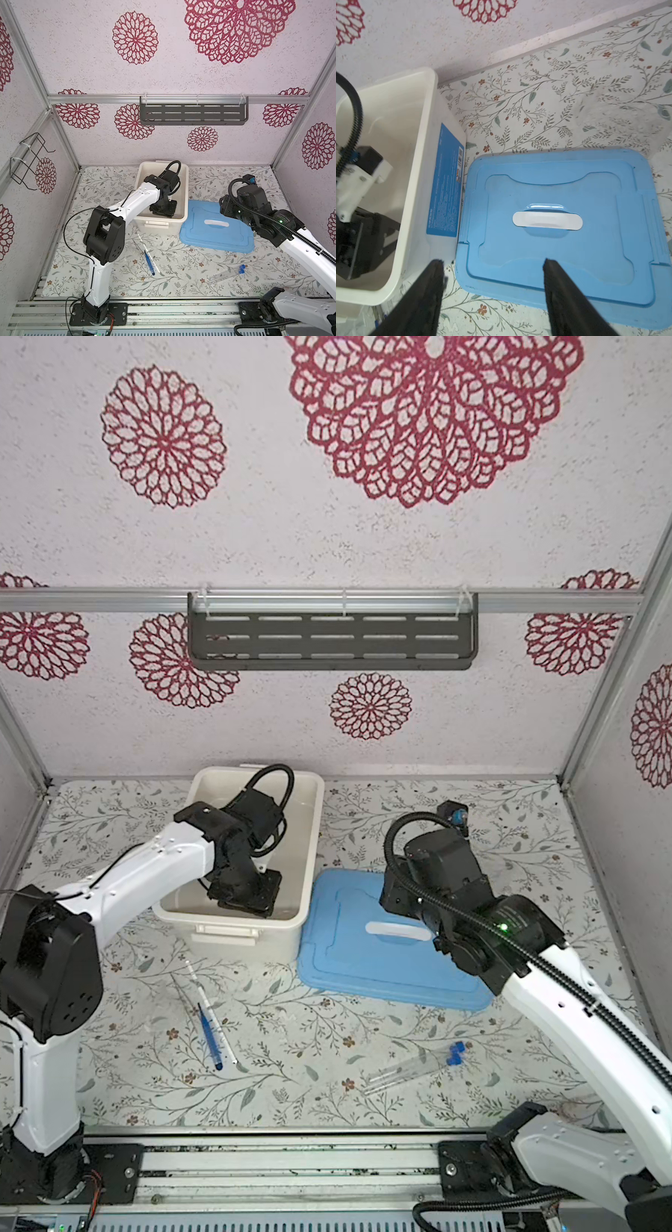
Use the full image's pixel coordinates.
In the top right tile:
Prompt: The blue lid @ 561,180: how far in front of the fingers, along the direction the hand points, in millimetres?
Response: 229 millimetres

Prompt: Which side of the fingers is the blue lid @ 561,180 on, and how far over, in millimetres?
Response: Right: 126 millimetres

